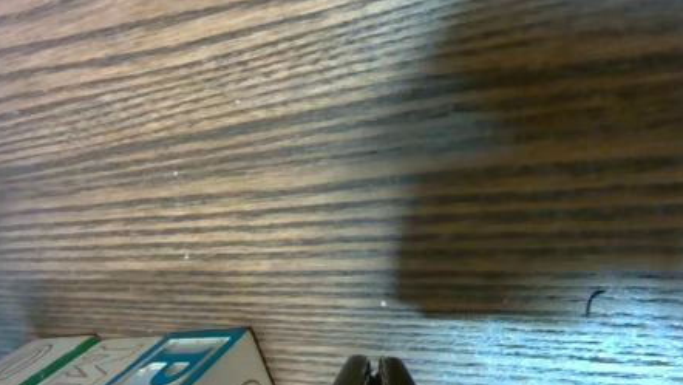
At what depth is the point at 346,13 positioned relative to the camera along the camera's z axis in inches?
3.69

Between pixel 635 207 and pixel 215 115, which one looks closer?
pixel 635 207

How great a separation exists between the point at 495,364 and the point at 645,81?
6.3 centimetres

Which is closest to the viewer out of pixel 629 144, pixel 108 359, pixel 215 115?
pixel 629 144

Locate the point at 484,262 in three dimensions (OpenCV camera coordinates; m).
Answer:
(0.028, 0.014, 0.098)

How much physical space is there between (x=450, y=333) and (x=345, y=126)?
0.162ft

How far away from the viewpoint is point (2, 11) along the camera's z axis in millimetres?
130

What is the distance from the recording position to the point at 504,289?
98 millimetres

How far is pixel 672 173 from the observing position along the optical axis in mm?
79

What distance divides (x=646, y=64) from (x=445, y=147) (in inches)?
1.40

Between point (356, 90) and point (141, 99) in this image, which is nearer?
point (356, 90)

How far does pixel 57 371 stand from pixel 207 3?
0.360 feet

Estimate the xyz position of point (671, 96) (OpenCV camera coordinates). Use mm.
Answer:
(52, -15, 76)

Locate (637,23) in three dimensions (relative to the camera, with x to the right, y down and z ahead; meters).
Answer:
(0.046, -0.026, 0.075)

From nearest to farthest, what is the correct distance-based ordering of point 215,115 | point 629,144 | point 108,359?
point 629,144 → point 215,115 → point 108,359

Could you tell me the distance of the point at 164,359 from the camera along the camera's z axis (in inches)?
5.07

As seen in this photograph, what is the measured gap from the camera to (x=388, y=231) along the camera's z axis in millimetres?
105

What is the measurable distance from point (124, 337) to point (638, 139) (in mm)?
144

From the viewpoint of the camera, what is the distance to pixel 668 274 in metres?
0.084

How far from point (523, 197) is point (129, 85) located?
0.302 ft

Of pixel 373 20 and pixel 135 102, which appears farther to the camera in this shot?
pixel 135 102

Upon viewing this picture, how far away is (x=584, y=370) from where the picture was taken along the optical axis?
96mm

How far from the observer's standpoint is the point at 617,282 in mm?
88
